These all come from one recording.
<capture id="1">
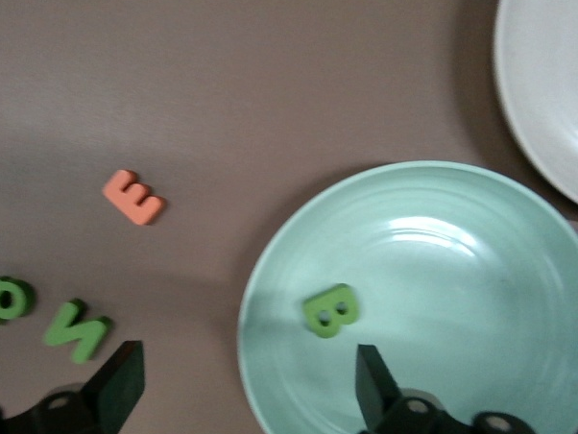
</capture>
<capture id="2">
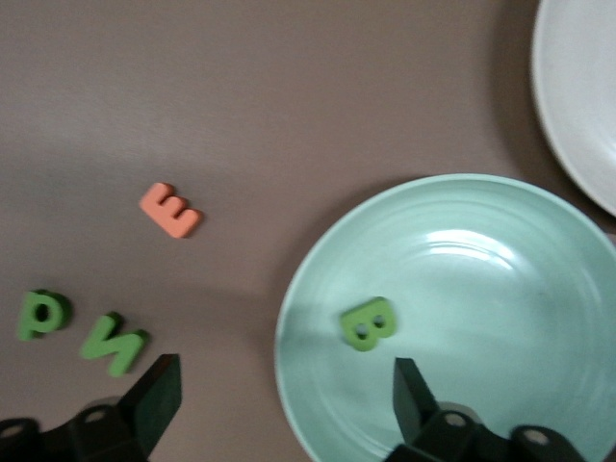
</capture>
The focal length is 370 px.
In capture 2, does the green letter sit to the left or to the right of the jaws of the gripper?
left
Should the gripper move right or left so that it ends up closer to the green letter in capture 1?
left
